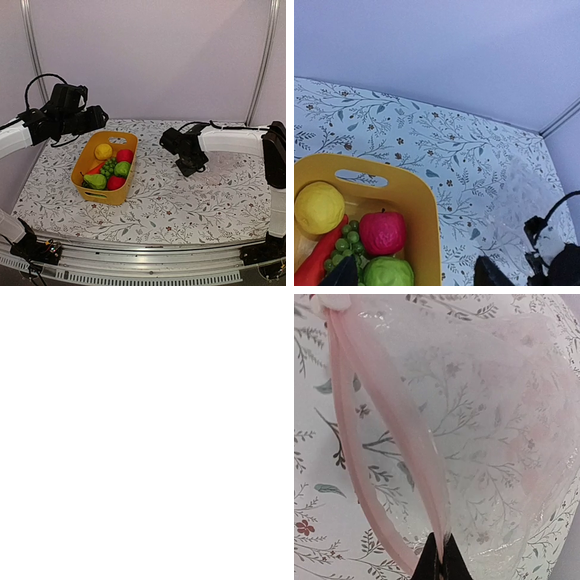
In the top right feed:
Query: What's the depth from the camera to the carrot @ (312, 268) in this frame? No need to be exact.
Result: approximately 261 millimeters
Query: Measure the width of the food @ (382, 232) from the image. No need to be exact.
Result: approximately 68 millimeters
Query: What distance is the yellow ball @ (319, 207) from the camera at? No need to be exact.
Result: approximately 278 millimeters
